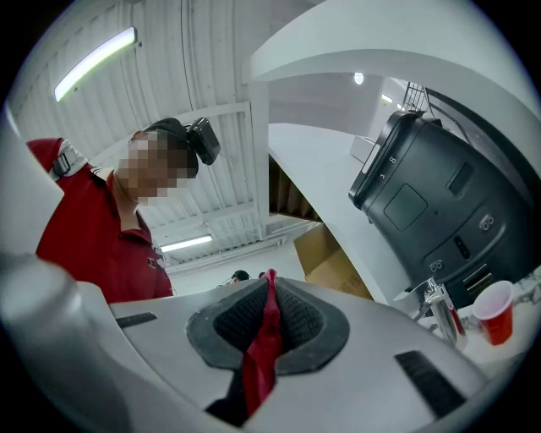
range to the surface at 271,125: 99.3 inches
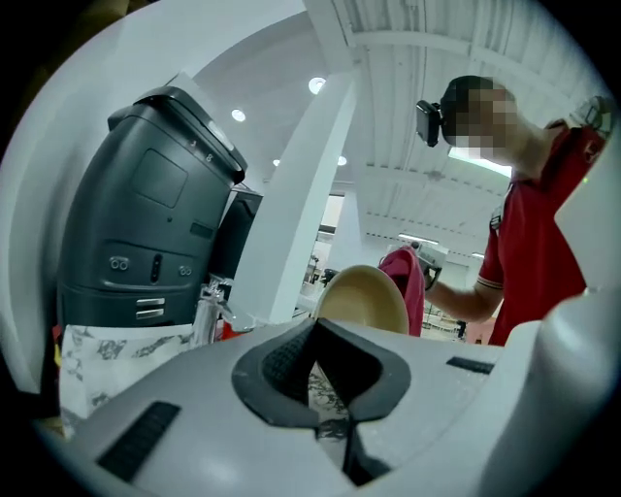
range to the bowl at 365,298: 5.9 inches
